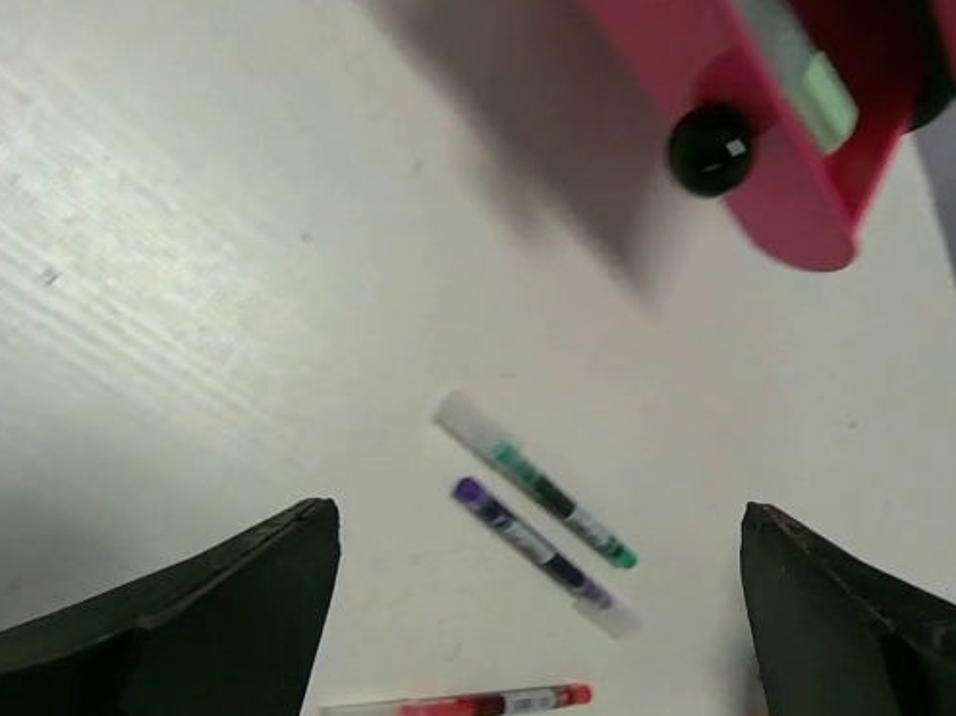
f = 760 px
* **the green marker at column 464, row 421 side-to-side offset (inches; use signs: + is right):** -1.4
* **the blue marker at column 597, row 605 side-to-side offset (inches; positive means right):** 0.8
* **the green marker at column 464, row 421 camera depth (inches):** 11.9
* **depth reading for the blue marker at column 597, row 605 (inches):** 14.6
